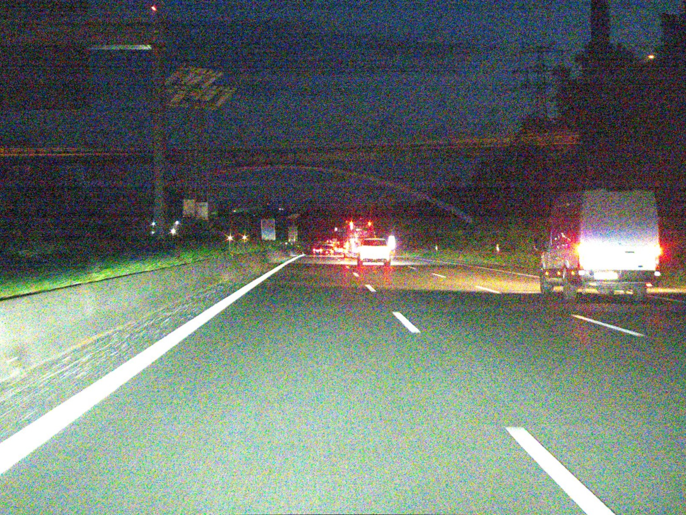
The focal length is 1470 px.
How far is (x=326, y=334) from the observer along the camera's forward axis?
22261mm

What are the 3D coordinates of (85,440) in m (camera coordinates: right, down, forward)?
(-1.88, 1.33, 10.75)

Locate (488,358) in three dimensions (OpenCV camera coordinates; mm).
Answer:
(1799, 1243, 18151)

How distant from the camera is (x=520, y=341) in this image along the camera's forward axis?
2113 centimetres

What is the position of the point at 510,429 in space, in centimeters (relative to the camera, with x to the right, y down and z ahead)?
(131, 134, 1155)

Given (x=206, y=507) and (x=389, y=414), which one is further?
(x=389, y=414)

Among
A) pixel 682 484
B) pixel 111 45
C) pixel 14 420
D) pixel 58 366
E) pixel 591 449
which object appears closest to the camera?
pixel 682 484

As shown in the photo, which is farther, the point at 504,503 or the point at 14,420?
the point at 14,420

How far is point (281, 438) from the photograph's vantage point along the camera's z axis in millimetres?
11045

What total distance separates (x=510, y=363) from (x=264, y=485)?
8869mm

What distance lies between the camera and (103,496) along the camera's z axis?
8.46 m

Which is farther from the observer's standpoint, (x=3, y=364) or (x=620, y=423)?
(x=3, y=364)

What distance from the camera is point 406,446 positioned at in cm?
1048

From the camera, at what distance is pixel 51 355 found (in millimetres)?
16849

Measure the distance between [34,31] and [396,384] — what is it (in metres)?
29.5

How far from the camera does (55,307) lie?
711 inches

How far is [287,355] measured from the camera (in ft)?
60.6

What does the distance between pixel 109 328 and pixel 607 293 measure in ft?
55.7

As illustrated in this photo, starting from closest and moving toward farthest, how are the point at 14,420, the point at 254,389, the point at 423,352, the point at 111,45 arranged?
the point at 14,420 < the point at 254,389 < the point at 423,352 < the point at 111,45

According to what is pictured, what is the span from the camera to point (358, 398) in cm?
1366

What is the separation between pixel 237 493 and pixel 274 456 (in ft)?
4.71

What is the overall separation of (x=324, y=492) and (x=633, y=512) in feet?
6.06

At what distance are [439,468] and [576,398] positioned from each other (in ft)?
14.7
